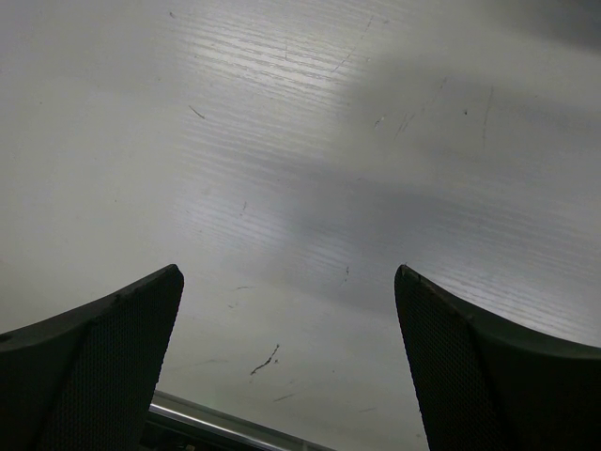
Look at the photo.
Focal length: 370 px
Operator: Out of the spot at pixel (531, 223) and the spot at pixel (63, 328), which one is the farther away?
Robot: Looks like the spot at pixel (531, 223).
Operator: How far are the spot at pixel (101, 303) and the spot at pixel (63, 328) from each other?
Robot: About 1.9 centimetres.
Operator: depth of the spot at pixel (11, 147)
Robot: It's about 26.4 centimetres away.
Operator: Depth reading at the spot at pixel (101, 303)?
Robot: Somewhere near 10.1 centimetres.
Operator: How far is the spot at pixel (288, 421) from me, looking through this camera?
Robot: Depth: 31.3 centimetres.
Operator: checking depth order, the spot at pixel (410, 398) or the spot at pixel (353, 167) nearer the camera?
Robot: That would be the spot at pixel (353, 167).
